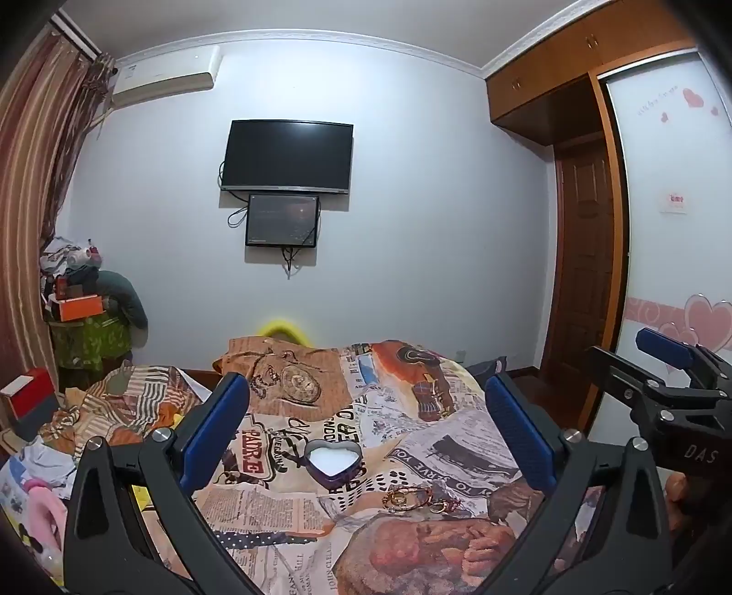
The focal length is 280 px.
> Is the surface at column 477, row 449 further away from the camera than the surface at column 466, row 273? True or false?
false
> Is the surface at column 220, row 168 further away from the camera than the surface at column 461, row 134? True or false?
false
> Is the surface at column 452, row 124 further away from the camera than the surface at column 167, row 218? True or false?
true
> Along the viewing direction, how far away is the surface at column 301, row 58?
134 centimetres
